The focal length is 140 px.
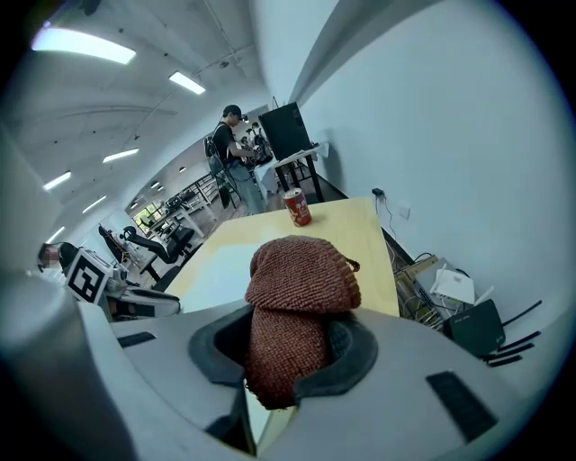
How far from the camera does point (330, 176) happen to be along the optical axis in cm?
194.6

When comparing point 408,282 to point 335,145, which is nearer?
point 408,282

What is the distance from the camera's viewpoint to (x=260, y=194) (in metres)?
1.736

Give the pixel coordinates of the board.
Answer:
[220,266]

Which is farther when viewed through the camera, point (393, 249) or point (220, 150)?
point (220, 150)

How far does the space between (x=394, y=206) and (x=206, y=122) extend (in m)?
5.071

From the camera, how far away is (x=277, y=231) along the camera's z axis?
37.7cm

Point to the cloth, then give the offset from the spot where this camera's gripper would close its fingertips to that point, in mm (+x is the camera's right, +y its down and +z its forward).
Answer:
[301, 279], offset (15, -25, -37)

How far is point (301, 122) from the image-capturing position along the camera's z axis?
3.718 ft

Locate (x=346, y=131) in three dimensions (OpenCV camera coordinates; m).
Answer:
(0.521, -0.833, 0.983)

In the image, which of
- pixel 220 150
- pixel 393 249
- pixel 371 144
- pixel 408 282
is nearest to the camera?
pixel 408 282

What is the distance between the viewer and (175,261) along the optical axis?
1.535 metres

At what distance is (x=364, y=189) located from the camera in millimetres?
1105

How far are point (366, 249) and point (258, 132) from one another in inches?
168.09

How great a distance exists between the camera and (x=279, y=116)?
42.82 inches

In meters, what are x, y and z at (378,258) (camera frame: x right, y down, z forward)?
(0.152, 0.052, 0.198)

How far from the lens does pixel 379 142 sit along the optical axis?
0.678 meters

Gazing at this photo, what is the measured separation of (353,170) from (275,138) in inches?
32.31

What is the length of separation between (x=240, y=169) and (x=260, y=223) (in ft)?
4.299
